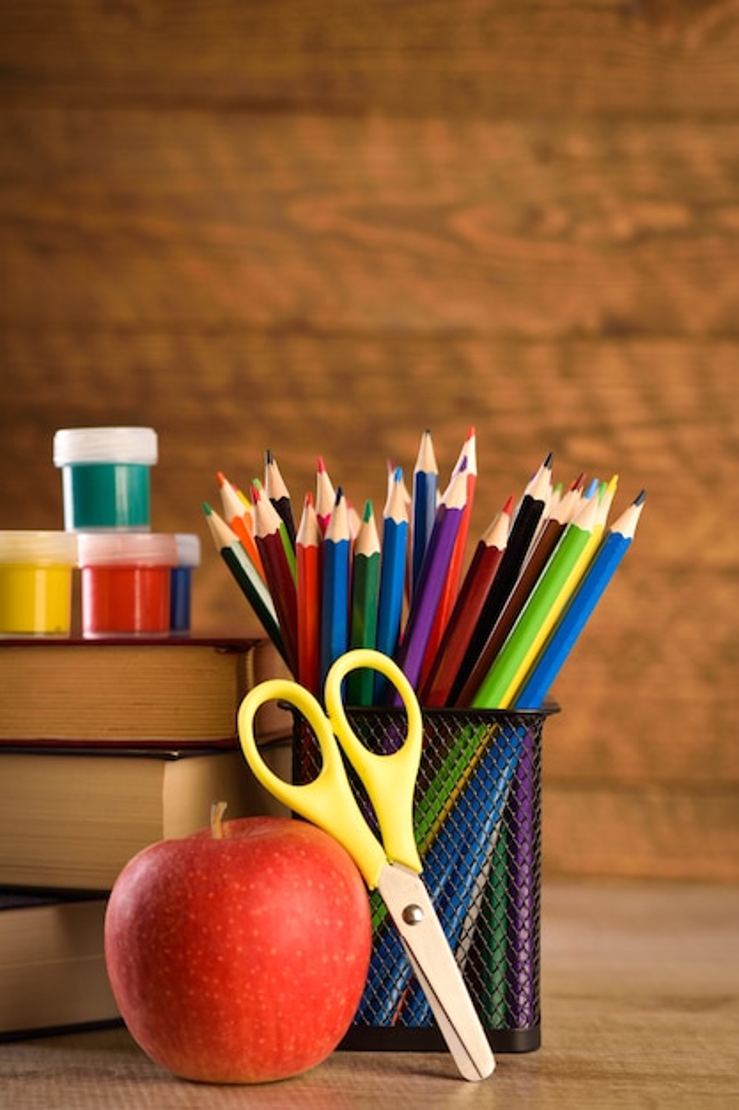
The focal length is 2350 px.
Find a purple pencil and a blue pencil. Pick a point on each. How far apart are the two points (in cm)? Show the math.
Purple pencil: at (431, 578), depth ≈ 70.5 cm
Blue pencil: at (392, 571), depth ≈ 70.4 cm
Offset across the image ≈ 1.2 cm
Depth offset = 70.5 - 70.4 = 0.1 cm
Distance = √(offset across the image² + depth offset²) = √(1.2² + 0.1²) = 1.2 cm
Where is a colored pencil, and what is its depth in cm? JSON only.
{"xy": [456, 555], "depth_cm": 71.1}
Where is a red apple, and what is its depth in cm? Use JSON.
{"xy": [240, 949], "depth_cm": 64.7}
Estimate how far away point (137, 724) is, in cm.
73.3
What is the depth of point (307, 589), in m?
0.704
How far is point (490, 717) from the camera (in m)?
0.698
